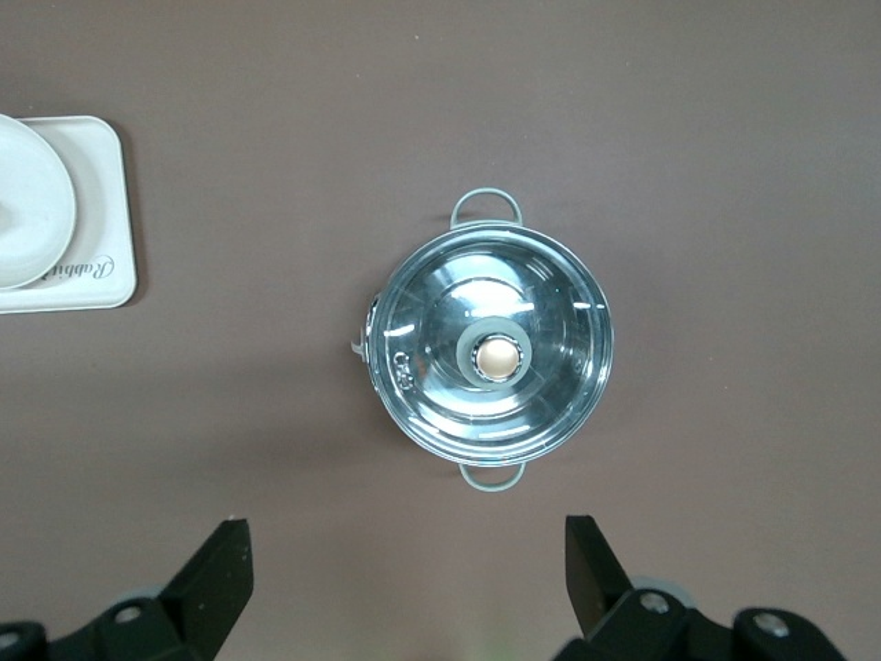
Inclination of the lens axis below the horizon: 84°
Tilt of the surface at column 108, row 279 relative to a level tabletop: 1°
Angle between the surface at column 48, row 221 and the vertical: 89°
